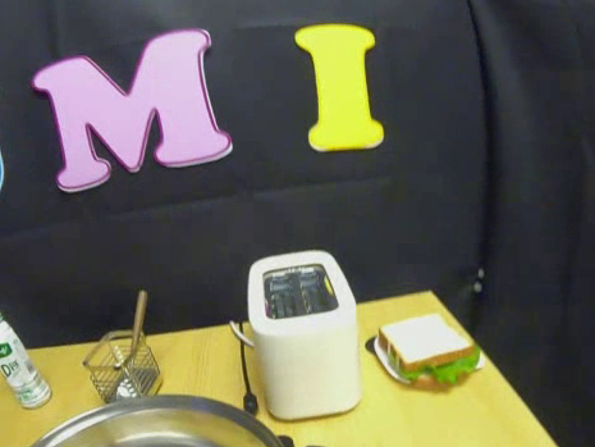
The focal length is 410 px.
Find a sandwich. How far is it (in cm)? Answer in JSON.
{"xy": [426, 349], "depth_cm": 51.5}
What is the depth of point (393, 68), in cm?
74.5
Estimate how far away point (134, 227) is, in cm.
82.6
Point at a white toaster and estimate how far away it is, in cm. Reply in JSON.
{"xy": [301, 301], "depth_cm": 51.1}
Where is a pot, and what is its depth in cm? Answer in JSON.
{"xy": [165, 425], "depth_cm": 41.7}
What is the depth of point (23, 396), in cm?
60.5
